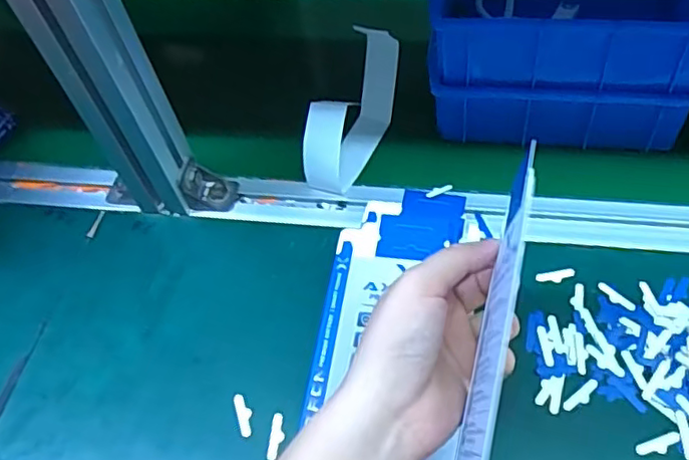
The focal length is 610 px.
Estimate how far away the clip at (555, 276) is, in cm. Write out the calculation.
Edge pixels: (535, 280), (575, 273)
Real size ≈ 2.8 cm
Apparent size = sqrt((575 - 535)^2 + (280 - 273)^2) = 41 px
Distance = focal length * real size / apparent size = 610 * 2.8 / 41 = 41.7 cm
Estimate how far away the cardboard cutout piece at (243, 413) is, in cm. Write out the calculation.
Edge pixels: (238, 393), (248, 438)
Real size ≈ 2.8 cm
Apparent size = sqrt((248 - 238)^2 + (438 - 393)^2) = 46 px
Distance = focal length * real size / apparent size = 610 * 2.8 / 46 = 37.1 cm
